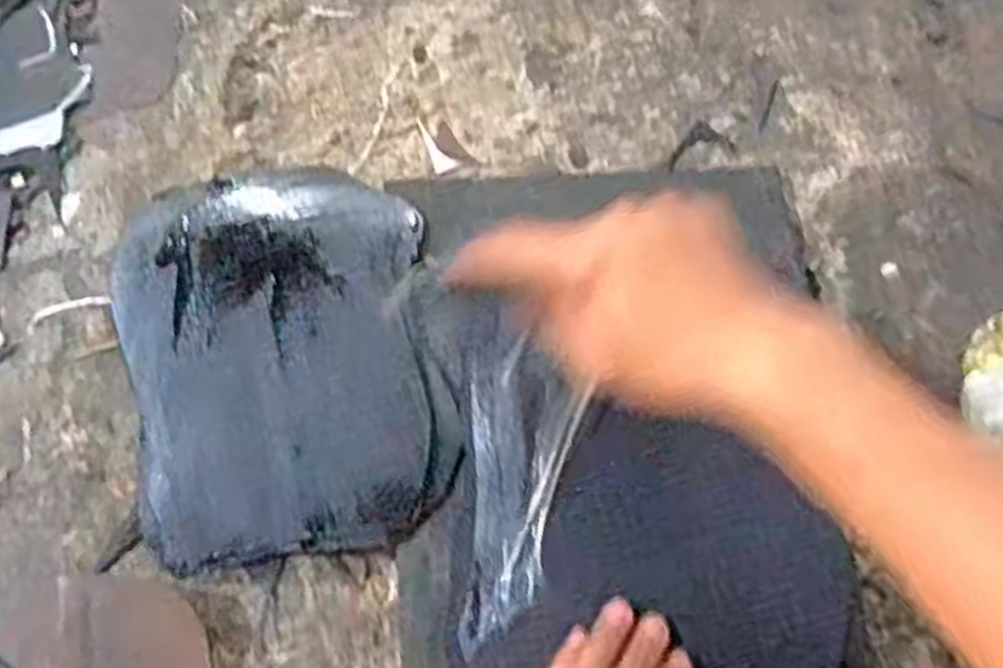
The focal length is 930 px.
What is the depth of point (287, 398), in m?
0.65
